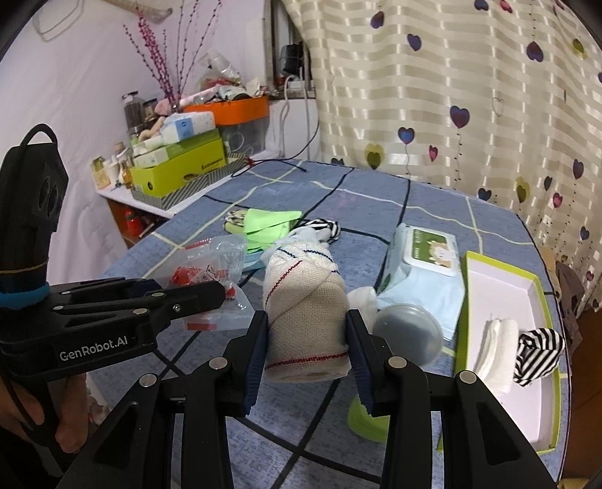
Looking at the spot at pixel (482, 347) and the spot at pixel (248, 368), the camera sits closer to the spot at pixel (248, 368).
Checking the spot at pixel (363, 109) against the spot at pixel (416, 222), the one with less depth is the spot at pixel (416, 222).
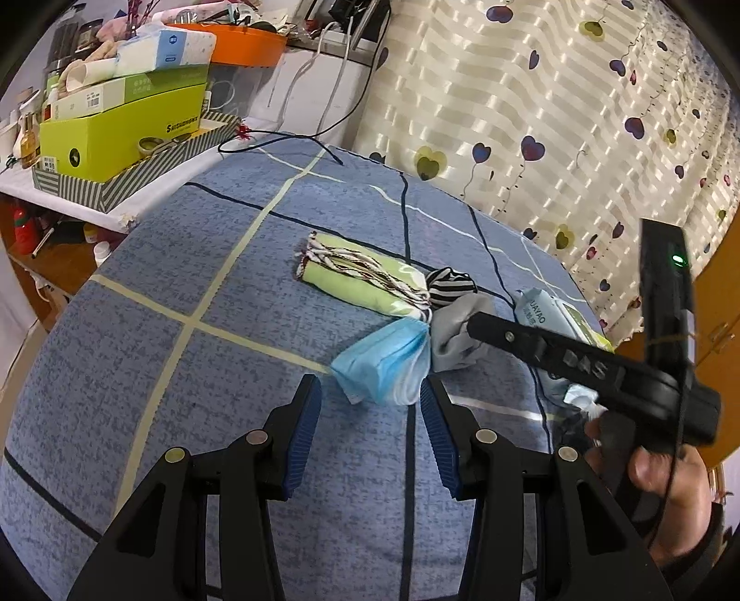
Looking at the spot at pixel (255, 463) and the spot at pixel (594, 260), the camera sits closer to the spot at pixel (255, 463).
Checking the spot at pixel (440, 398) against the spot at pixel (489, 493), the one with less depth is the spot at pixel (489, 493).
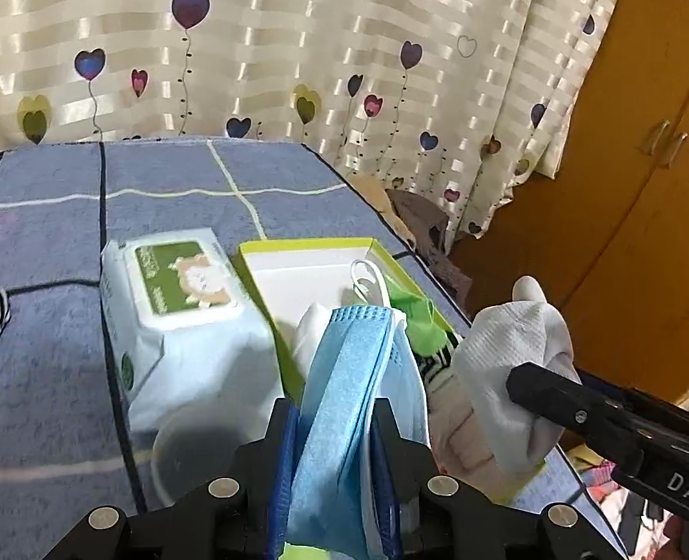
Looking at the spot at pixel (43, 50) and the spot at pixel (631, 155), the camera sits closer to the spot at pixel (43, 50).
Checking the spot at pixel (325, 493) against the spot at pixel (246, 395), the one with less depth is the spot at pixel (325, 493).
